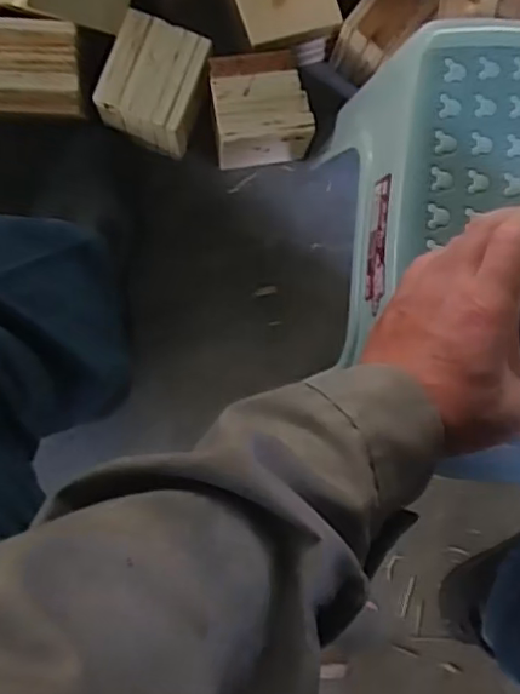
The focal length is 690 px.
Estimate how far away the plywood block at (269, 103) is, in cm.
68.4
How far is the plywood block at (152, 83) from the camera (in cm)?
65.9
